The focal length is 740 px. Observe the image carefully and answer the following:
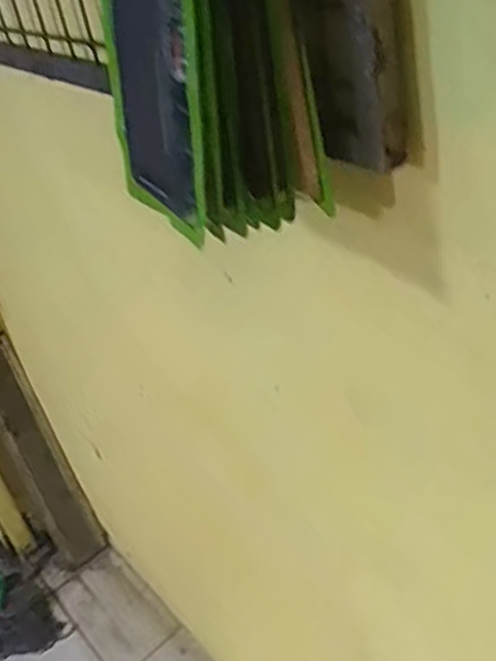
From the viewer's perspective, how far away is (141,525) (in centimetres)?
171.6

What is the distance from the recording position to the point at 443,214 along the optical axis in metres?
0.437

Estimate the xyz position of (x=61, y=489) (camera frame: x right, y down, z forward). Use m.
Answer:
(-0.422, 0.358, 1.704)

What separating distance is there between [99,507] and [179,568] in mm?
226

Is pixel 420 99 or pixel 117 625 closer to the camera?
pixel 420 99

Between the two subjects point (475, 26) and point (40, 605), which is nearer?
point (475, 26)

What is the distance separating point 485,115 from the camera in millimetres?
377

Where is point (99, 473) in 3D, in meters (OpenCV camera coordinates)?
(-0.335, 0.321, 1.701)

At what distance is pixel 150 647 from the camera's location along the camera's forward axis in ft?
5.345

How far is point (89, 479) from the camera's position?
1690 mm

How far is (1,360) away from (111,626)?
2.043ft

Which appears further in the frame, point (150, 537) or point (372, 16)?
point (150, 537)

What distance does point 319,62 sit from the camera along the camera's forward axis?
1.403 feet

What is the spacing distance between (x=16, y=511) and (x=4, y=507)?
31 millimetres

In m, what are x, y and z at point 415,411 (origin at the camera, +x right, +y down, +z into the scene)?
(0.308, 0.147, 1.364)

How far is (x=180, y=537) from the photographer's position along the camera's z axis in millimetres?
1700

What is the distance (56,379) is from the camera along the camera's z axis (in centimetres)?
166.3

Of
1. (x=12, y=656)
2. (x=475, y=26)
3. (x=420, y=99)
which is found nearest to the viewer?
(x=475, y=26)

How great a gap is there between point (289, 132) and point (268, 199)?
45mm

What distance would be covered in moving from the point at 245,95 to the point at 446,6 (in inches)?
4.61

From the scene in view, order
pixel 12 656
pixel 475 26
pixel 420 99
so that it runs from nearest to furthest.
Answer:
1. pixel 475 26
2. pixel 420 99
3. pixel 12 656

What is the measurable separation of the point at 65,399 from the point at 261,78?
4.485 feet

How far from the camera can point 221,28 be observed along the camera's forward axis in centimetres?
38.2
